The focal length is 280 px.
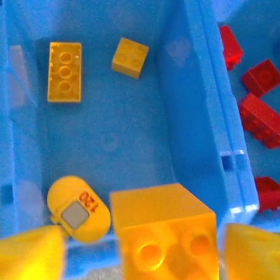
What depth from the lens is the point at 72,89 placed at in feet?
0.90

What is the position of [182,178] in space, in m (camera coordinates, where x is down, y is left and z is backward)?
(0.037, -0.041, -0.264)

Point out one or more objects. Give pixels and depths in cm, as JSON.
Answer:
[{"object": "orange lego", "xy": [166, 242], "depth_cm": 8.9}]

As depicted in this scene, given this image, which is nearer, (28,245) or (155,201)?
(28,245)

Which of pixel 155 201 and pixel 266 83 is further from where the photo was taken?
pixel 266 83

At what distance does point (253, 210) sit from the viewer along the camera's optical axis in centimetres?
18.4

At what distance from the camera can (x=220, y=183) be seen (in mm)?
187

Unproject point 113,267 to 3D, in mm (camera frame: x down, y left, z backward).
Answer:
(123, 26, -266)

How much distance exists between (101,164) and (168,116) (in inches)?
3.37

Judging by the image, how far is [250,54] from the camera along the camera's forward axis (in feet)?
1.09

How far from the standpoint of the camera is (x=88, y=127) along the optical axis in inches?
11.33

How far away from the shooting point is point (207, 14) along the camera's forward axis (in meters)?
0.21

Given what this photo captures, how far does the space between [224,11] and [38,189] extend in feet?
0.83

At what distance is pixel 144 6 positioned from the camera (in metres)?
0.25

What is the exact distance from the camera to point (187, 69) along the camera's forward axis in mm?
222

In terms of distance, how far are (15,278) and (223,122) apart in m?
0.16

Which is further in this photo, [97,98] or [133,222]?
[97,98]

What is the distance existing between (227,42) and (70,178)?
0.708 feet
